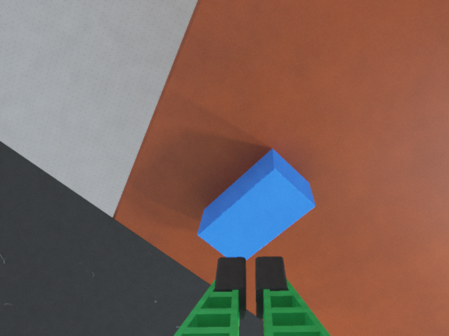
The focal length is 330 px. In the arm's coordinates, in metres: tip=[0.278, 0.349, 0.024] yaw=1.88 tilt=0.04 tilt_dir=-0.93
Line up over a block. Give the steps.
Block: pixel (256, 207)
Spot straight below the gripper: (253, 206)
Error right in the picture ≈ 0.002 m
Error up in the picture ≈ -0.001 m
Picture right, in the arm's axes = (cos(yaw), sin(yaw)) = (cos(1.88), sin(1.88)) = (-0.304, 0.953)
Picture up, in the arm's axes = (-sin(yaw), cos(yaw)) = (-0.953, -0.304)
Move = error right × picture right + error up × picture up = 0.002 × (-0.304, 0.953) + (-0.001) × (-0.953, -0.304) = (0.000, 0.002) m
Target = tip + move = (0.278, 0.349) + (0.000, 0.002) = (0.278, 0.351) m
Distance to move = √(0.000² + 0.002²) = 0.002 m
Already lined up (within 0.02 m)? 0.002 < 0.02, so yes
